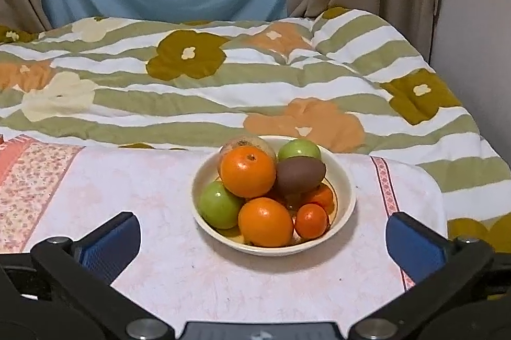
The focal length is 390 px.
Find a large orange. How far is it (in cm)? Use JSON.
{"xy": [247, 172], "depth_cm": 40.3}
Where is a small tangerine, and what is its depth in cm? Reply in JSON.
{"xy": [311, 220], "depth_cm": 39.3}
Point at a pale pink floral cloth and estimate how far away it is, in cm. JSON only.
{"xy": [170, 262], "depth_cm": 40.7}
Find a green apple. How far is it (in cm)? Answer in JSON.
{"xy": [221, 203], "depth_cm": 41.7}
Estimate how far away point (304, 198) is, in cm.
44.1
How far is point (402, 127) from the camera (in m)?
0.91
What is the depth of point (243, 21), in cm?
155.6
